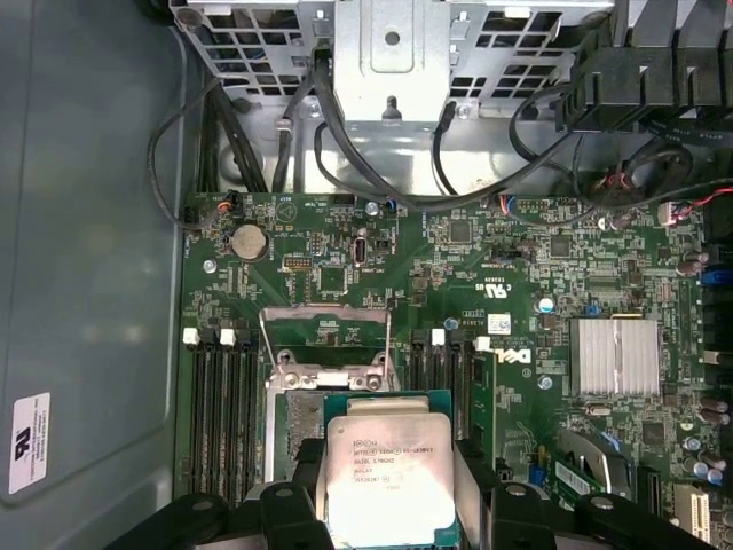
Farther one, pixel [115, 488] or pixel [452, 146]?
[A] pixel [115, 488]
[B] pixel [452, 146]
B
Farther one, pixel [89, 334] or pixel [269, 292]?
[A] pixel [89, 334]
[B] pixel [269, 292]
B
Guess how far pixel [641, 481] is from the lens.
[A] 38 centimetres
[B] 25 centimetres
B
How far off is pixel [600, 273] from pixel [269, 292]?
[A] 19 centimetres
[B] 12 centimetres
A
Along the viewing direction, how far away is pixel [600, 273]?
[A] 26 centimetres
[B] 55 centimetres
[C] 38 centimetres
A
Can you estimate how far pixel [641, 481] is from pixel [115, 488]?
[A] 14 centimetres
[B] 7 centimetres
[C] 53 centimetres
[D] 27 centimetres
D
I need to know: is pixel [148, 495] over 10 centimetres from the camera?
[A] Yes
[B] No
A
